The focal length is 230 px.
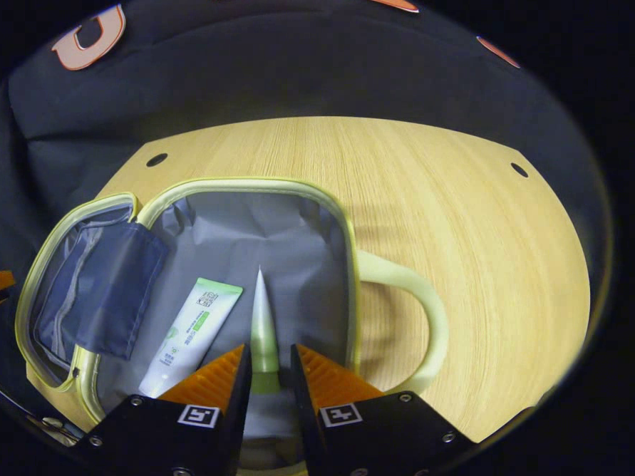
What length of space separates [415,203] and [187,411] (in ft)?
1.068

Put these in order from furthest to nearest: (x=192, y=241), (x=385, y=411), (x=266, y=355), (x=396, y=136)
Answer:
(x=396, y=136) → (x=192, y=241) → (x=266, y=355) → (x=385, y=411)

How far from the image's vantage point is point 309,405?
75 millimetres

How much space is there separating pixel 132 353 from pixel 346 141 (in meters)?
0.447

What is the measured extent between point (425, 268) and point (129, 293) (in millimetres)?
296

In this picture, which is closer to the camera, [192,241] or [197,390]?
[197,390]

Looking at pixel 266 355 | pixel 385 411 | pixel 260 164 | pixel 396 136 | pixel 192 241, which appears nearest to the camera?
pixel 385 411

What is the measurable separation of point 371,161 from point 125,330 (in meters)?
0.394

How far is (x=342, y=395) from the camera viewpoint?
0.269ft

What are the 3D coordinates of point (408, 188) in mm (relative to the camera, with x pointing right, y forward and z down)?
(132, 312, -81)

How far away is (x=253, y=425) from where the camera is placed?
0.402 ft

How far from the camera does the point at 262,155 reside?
1.148ft

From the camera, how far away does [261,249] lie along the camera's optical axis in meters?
0.222

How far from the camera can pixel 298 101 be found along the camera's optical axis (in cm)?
44.7

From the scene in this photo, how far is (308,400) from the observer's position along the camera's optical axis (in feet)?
0.259

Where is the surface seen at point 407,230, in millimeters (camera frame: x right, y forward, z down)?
(108, 267, -13)

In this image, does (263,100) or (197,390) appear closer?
(197,390)

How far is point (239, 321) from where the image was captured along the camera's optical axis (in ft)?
0.578

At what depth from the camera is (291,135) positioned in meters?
0.388

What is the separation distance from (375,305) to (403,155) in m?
0.289

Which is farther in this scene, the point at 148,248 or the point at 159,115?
the point at 159,115

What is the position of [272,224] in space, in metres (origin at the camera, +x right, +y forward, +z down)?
(-0.042, 0.221, -0.016)

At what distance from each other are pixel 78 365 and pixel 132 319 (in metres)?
0.079
